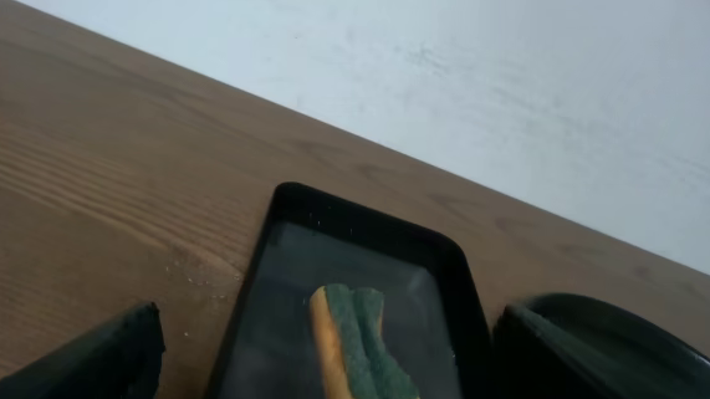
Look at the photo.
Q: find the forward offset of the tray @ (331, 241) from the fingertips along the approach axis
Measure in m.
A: 0.249m
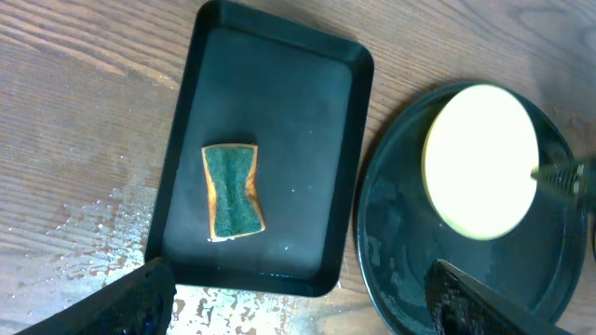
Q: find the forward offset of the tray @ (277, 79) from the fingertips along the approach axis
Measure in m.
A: 0.276m
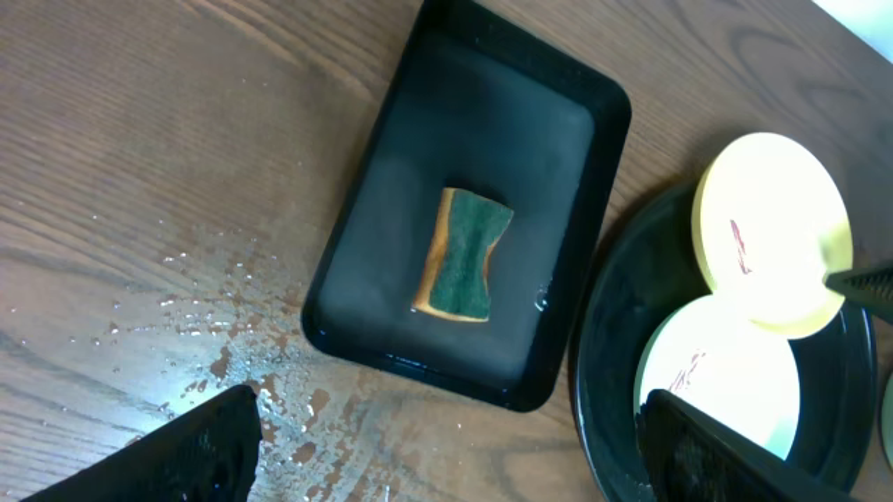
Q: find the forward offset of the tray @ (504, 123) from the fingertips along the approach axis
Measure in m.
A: 0.311m
